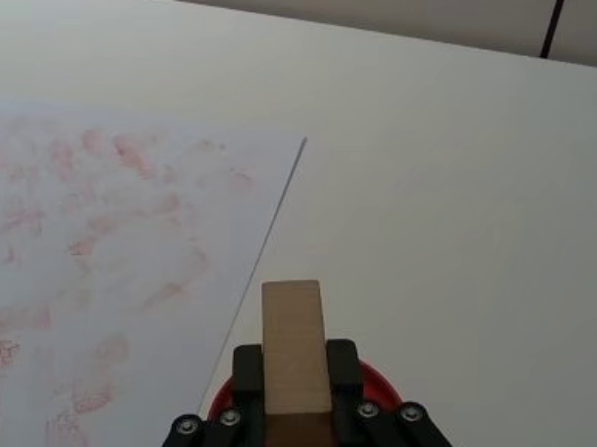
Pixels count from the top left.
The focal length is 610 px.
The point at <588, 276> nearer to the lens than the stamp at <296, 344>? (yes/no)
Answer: No.
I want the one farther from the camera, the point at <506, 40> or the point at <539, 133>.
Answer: The point at <506, 40>.
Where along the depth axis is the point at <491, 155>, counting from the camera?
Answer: 0.32 m.
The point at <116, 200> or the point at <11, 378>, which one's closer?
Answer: The point at <11, 378>.
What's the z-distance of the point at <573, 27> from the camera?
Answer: 0.42 m.
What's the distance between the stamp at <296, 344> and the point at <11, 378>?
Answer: 0.11 m.
